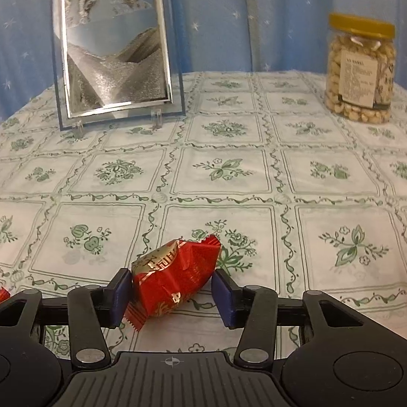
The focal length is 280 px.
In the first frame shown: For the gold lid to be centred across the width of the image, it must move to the left.
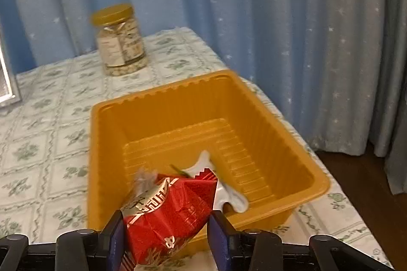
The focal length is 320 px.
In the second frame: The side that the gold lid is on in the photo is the left.
